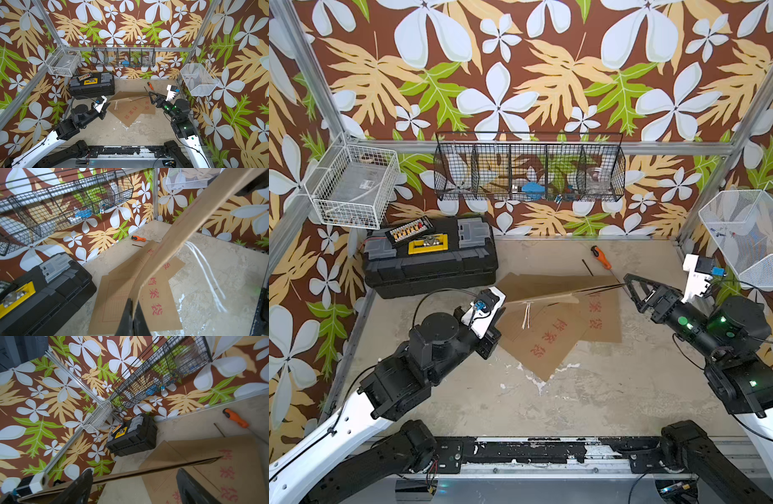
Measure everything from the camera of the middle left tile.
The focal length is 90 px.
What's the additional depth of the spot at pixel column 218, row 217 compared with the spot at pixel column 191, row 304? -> Around 220 millimeters.
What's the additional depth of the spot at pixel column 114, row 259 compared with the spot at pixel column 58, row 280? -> Around 281 millimeters.
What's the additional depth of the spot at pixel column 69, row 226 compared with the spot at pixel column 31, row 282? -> Around 186 millimeters.
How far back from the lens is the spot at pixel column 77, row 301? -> Around 389 millimeters.
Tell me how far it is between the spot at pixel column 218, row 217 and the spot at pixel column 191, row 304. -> Around 535 millimeters.
